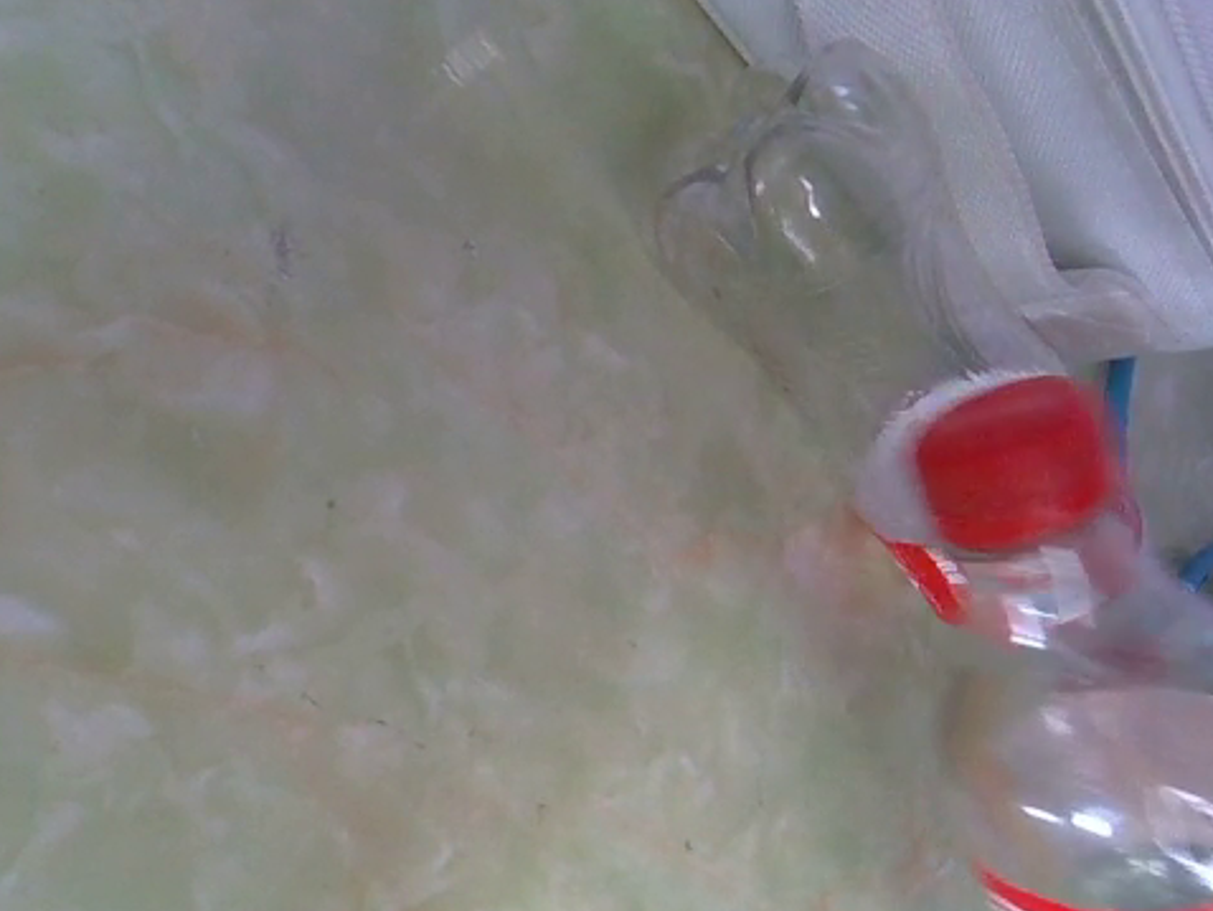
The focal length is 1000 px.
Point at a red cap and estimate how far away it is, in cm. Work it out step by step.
Pixel: (1013, 465)
Endpoints: (992, 391), (1042, 540)
Size in the image = sqrt((1042 - 992)**2 + (540 - 391)**2) = 157 px
Actual size ~ 2.5 cm
Depth = focal length * actual size / size in the image = 1000 * 2.5 / 157 = 15.9 cm
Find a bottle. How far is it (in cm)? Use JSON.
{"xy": [815, 239], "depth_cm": 22.0}
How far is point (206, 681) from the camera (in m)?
0.19
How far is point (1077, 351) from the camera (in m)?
0.31
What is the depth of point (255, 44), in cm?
18.9
